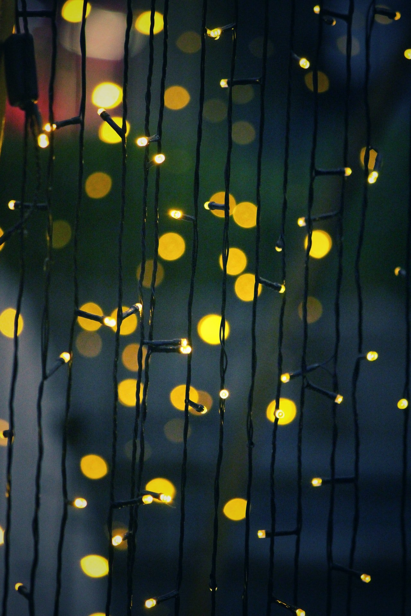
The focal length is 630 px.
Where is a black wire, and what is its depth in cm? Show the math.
Pixel: (360, 293)
Edges: (347, 612), (372, 0)
Apparent size = √((372 − 347)² + (612 − 0)²) = 613 px
Real size ≈ 50.0 cm
Distance = focal length × real size / apparent size = 630 × 50.0 / 613 = 51.4 cm
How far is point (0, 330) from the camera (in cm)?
69.0
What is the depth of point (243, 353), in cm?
69.6
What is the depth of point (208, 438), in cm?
69.8
